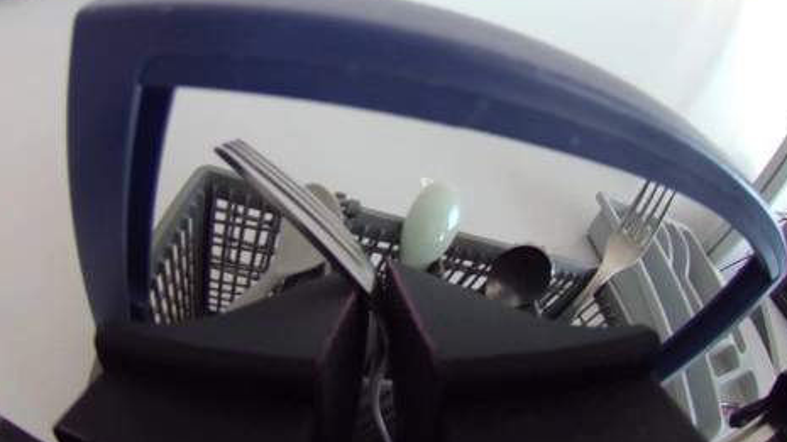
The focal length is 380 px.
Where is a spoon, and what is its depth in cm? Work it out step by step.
Location: (432, 222)
Edge pixels: (406, 215), (454, 236)
Size in pixels = √((454 - 406)² + (236 - 215)²) = 52 px
True size ≈ 2.2 cm
Depth = focal length × true size / size in pixels = 380 × 2.2 / 52 = 16.1 cm
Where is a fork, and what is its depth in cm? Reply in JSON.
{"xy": [635, 231], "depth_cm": 18.6}
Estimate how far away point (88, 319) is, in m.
0.17
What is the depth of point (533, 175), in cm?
53.9
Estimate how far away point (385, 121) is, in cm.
48.8
